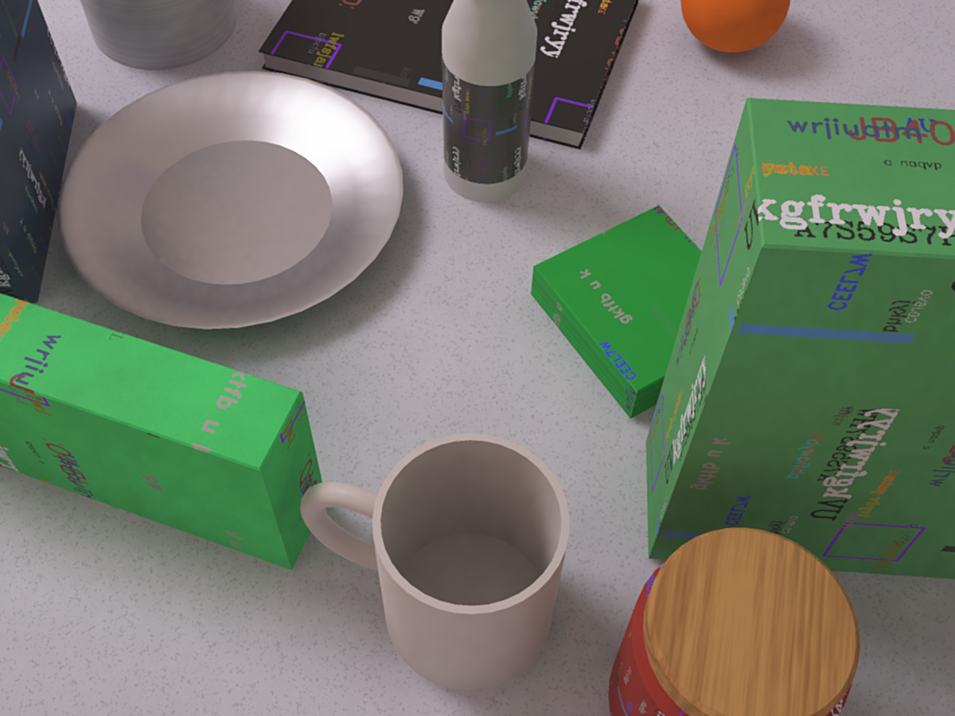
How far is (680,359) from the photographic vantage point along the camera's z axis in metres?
0.444

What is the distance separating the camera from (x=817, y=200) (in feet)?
1.058

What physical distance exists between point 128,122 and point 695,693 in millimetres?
440

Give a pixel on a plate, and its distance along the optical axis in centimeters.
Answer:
(230, 200), 60.5 centimeters

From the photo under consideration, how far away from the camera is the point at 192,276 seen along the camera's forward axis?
0.576 metres

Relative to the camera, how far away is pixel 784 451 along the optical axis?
0.409 metres

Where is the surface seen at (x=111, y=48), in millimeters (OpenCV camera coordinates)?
(-219, -185, 662)

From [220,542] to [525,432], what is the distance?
0.151 meters

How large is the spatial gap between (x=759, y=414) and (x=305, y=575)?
0.217 metres

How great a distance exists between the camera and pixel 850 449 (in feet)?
1.327

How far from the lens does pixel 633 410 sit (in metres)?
0.531

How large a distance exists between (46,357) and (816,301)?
11.51 inches

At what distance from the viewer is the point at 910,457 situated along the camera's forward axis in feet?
1.334

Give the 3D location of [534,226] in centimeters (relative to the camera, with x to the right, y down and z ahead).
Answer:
(3.1, -7.2, 60.4)

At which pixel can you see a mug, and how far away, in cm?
(458, 552), 49.4 cm

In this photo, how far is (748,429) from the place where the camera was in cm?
39.7

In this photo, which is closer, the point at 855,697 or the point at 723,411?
the point at 723,411

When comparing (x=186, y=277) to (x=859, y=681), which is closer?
(x=859, y=681)

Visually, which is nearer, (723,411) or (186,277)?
(723,411)
